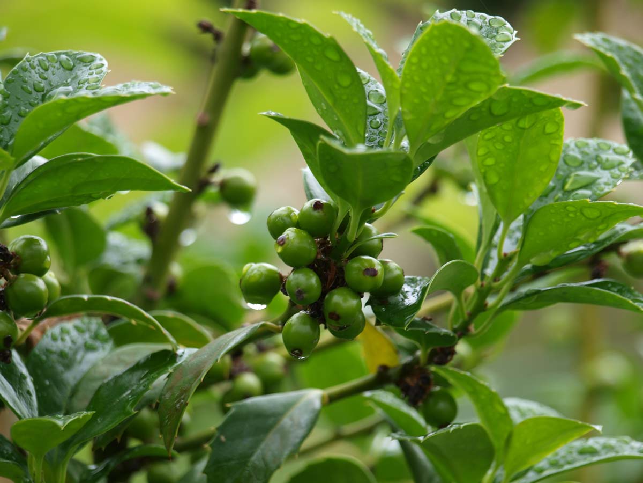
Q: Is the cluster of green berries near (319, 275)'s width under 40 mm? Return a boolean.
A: True
